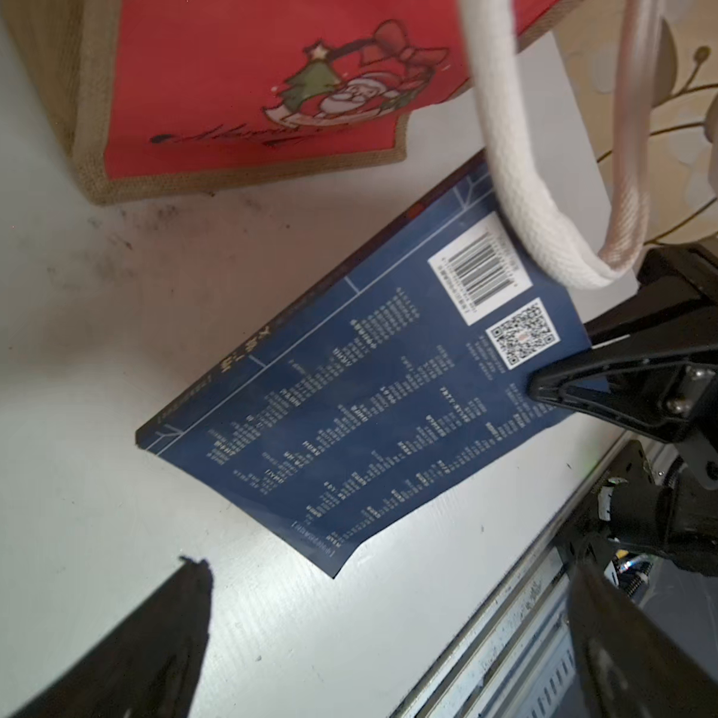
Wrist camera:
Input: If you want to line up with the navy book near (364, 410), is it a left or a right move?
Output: left
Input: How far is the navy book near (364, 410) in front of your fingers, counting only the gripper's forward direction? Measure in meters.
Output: 0.093
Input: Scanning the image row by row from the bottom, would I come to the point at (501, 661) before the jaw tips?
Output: yes
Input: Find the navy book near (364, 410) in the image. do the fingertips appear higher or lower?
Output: lower
